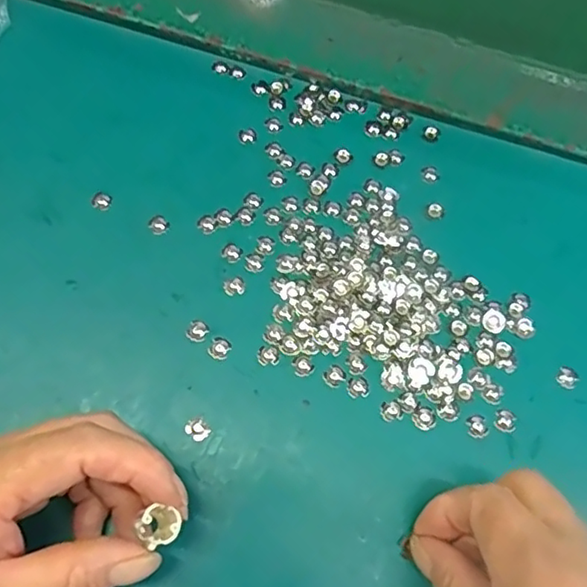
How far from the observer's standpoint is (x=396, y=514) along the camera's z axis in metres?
0.26

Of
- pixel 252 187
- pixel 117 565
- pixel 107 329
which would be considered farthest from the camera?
pixel 252 187

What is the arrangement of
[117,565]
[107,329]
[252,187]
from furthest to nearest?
[252,187] > [107,329] > [117,565]

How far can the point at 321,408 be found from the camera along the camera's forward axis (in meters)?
0.28

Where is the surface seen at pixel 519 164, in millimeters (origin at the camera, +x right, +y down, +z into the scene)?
(124, -70, 329)

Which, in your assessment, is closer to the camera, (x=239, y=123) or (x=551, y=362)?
(x=551, y=362)

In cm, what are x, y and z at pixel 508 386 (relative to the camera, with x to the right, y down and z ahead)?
(10.3, 4.5, 28.7)

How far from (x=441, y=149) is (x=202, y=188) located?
0.13 metres

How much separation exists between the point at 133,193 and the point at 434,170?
0.16 meters

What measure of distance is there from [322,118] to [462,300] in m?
0.13

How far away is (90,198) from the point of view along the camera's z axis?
1.001 ft

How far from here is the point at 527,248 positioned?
1.031 feet

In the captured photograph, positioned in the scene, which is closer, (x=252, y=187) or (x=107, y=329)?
(x=107, y=329)

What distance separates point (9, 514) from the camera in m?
0.19

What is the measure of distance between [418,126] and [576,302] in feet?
0.42

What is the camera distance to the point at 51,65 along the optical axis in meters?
0.33

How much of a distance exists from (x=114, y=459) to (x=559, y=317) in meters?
0.22

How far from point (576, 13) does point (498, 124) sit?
4.61 inches

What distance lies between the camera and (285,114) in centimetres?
33.4

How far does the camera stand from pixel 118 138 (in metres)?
0.32

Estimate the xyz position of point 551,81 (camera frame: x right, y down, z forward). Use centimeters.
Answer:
(14.7, -12.1, 34.5)

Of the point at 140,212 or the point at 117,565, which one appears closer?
the point at 117,565

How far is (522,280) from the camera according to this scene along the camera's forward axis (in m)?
0.31
